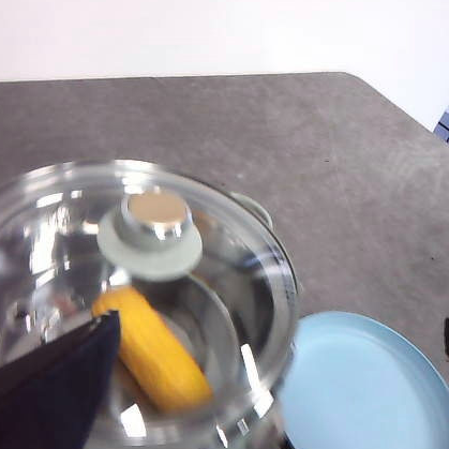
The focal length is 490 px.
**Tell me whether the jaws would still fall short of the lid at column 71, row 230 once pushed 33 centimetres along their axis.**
no

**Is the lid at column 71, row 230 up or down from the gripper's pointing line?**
down

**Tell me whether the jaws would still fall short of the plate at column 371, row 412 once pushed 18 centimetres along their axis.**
yes

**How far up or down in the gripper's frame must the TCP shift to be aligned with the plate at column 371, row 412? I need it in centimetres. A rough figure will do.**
down 27

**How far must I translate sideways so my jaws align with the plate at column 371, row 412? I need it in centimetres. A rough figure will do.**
right 8

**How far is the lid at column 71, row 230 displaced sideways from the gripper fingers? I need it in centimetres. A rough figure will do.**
left 17

